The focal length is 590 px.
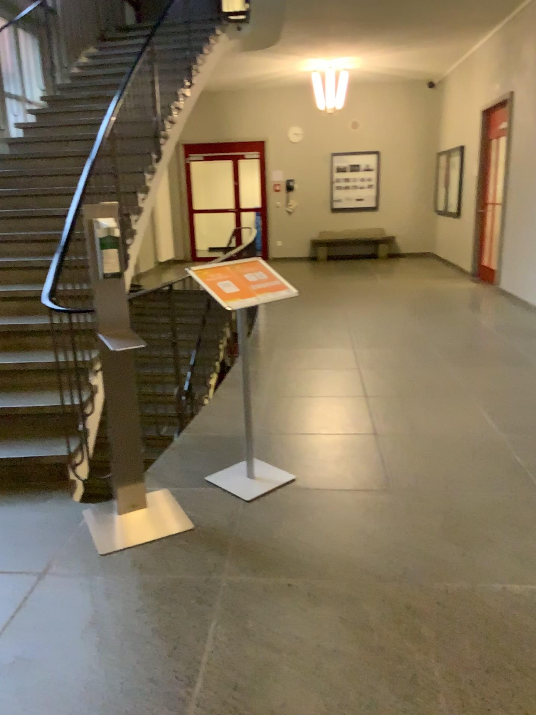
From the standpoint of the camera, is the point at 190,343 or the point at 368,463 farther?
the point at 190,343

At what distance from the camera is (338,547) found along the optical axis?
2340mm

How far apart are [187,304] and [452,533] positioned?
204cm

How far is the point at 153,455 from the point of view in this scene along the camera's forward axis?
10.1 feet

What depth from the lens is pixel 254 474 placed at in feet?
9.75

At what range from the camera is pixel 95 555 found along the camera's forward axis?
2320mm

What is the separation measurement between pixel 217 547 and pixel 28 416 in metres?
1.48

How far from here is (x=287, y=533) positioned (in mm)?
2451

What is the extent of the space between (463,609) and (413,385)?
2372mm

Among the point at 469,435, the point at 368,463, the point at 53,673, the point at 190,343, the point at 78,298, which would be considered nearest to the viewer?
the point at 53,673

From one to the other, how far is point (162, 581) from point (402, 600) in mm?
858

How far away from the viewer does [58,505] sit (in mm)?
2730

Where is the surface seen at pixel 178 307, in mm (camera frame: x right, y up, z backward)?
(-533, 256, -3557)

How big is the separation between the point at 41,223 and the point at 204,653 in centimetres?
370

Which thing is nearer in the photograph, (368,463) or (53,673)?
(53,673)

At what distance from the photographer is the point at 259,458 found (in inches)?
125

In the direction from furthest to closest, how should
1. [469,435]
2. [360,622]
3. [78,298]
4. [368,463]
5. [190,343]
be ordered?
[190,343], [469,435], [368,463], [78,298], [360,622]

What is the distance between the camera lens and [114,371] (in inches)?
96.9

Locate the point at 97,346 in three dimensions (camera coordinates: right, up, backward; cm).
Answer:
(-74, 1, -259)

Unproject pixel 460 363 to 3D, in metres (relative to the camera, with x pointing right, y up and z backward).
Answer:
(1.54, -0.11, -4.66)

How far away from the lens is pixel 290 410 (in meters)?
3.82

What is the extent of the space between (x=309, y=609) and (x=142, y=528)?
84cm
